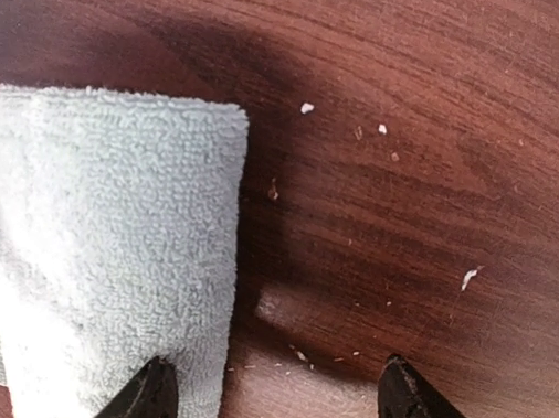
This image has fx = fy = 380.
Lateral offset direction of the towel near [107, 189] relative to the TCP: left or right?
Confirmed: left.
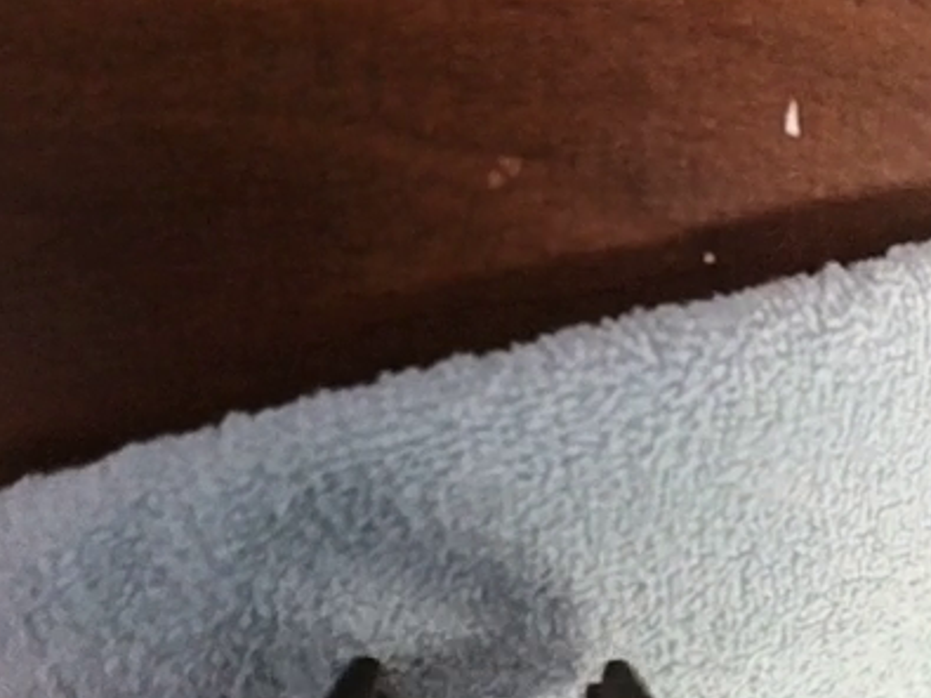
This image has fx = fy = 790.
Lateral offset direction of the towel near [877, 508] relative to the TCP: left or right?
Confirmed: right.
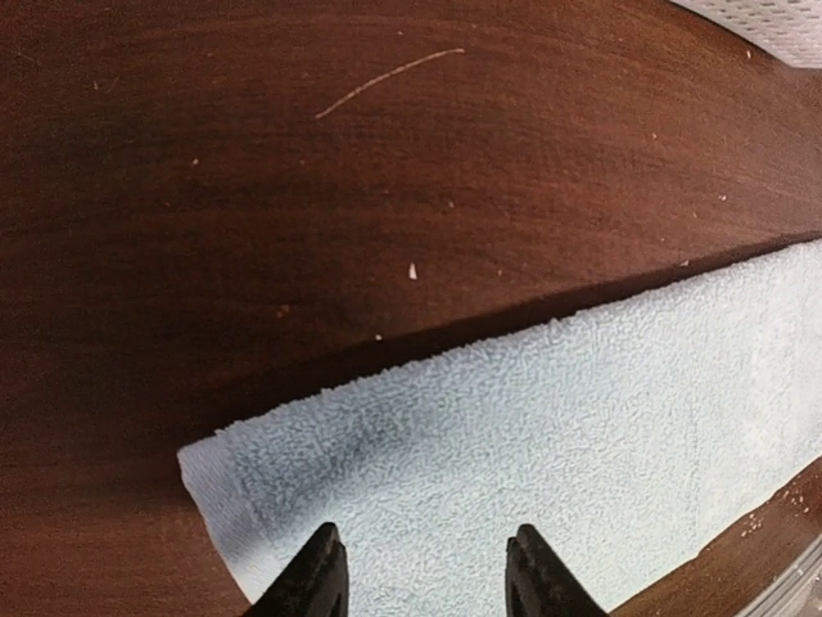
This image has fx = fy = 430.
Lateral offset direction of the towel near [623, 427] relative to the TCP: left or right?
Confirmed: right.
